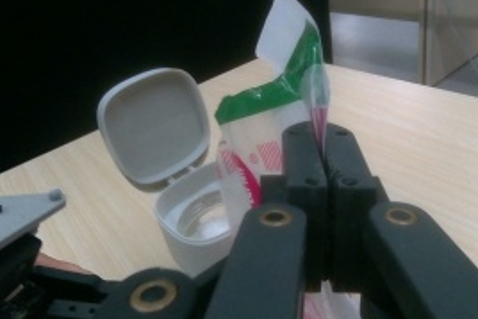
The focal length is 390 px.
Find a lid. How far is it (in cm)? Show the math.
Position in the image: (154, 125)
Endpoints: (108, 145), (201, 105)
Size in pixels = sqrt((201 - 108)**2 + (145 - 105)**2) = 101 px
True size ~ 7.3 cm
Depth = focal length * true size / size in pixels = 390 * 7.3 / 101 = 28.2 cm
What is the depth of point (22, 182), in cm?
51.6
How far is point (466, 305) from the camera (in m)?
0.050
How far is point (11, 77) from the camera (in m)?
0.774
